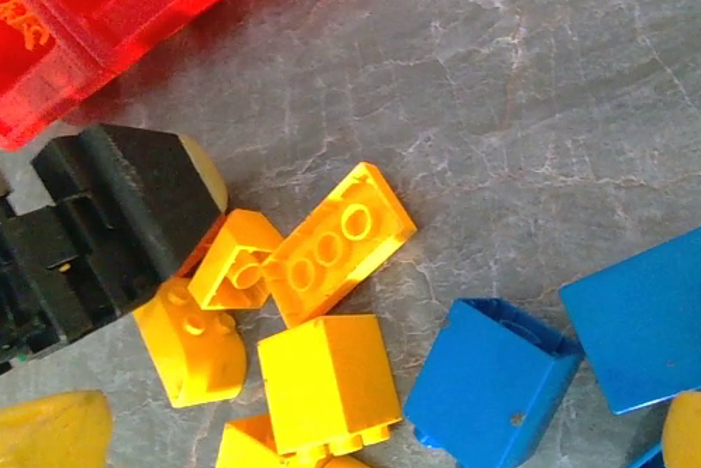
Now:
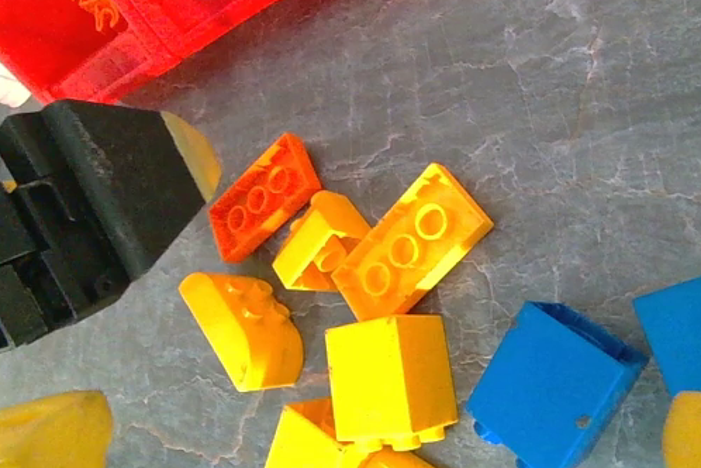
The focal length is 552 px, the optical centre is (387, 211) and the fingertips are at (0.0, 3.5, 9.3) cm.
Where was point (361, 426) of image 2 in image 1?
[299, 434]
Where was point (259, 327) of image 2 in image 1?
[200, 341]
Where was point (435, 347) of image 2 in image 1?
[370, 348]
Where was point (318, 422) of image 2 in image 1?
[262, 436]
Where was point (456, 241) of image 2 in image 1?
[381, 240]
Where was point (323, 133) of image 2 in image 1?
[260, 140]
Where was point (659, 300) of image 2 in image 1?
[585, 287]
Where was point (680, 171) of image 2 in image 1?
[607, 155]
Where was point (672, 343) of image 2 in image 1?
[599, 330]
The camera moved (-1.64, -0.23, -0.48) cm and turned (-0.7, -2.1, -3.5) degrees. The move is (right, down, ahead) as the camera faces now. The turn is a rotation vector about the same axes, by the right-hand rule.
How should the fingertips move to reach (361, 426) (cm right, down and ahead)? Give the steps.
Match in image 1: (299, 434)
Lens distortion: small
Without the rotation = (299, 434) rotated by (0.7, 2.1, 3.5) degrees = (307, 420)
Shift in x = 307 − 361 = -54 px
Pixels from centre = 307 − 387 = -80 px
Depth = (focal length × move right − pixels from centre × move ahead) ÷ shift = (552 × (-1.64) − (-80) × (-0.48)) ÷ (-54) = (-905.28 − 38.4) ÷ (-54) = -943.68 ÷ (-54) = 17.5 cm
Right of the camera = (x − centre x) × depth ÷ focal length = (361 − 387) × 17.5 ÷ 552 = -0.8 cm
Down from the camera = (y − centre y) × depth ÷ focal length = (426 − 211) × 17.5 ÷ 552 = 6.8 cm
Offset = (right, down, depth) − fingertips = (-0.8, 6.8, 17.5) − (0.0, 3.5, 9.3) = (-0.8, 3.3, 8.2) cm
Between the fingers? no
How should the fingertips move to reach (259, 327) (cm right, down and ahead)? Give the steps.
Match in image 1: (200, 341)
Lens distortion: small
Without the rotation = (200, 341) rotated by (0.7, 2.1, 3.5) degrees = (216, 322)
Shift in x = 216 − 259 = -43 px
Pixels from centre = 216 − 387 = -171 px
Depth = (focal length × move right − pixels from centre × move ahead) ÷ shift = (552 × (-1.64) − (-171) × (-0.48)) ÷ (-43) = (-905.28 − 82.08) ÷ (-43) = -987.36 ÷ (-43) = 23.0 cm
Right of the camera = (x − centre x) × depth ÷ focal length = (259 − 387) × 23.0 ÷ 552 = -5.3 cm
Down from the camera = (y − centre y) × depth ÷ focal length = (327 − 211) × 23.0 ÷ 552 = 4.8 cm
Offset = (right, down, depth) − fingertips = (-5.3, 4.8, 23.0) − (0.0, 3.5, 9.3) = (-5.3, 1.3, 13.7) cm
Between the fingers? no
